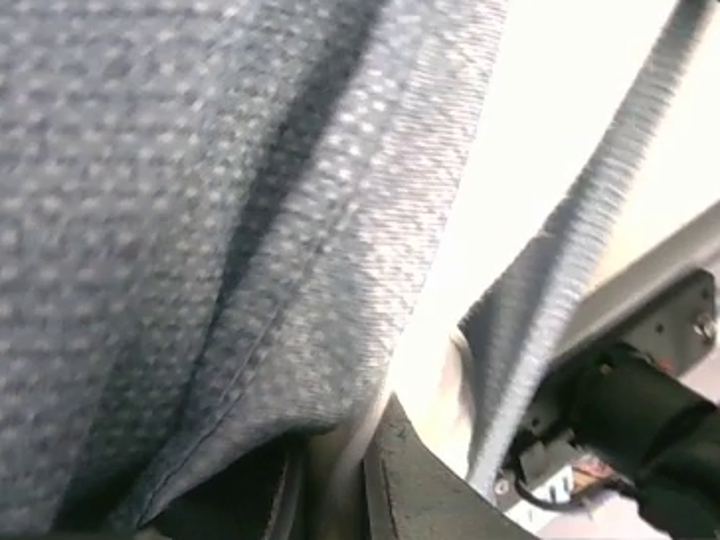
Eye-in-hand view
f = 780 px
Input: Could you tell me how far apart the spot at 222,501 and the spot at 410,483 really are (m)?
Output: 0.022 meters.
Input: Estimate how far from the lens the spot at 129,307 is. (in m)
Output: 0.089 meters.
Input: From this vantage point, how far off is the spot at 410,483 (m)?
Output: 0.092 meters.
Input: Can you estimate how far the spot at 99,105 is from the spot at 248,240 (m)?
Output: 0.027 meters.
Input: Ranking the spot at 671,450 and the spot at 99,105 by distance from the camera, which comes out farther?
Output: The spot at 671,450.
Input: What depth does the camera see the spot at 248,240 at (m)?
Output: 0.102 meters.
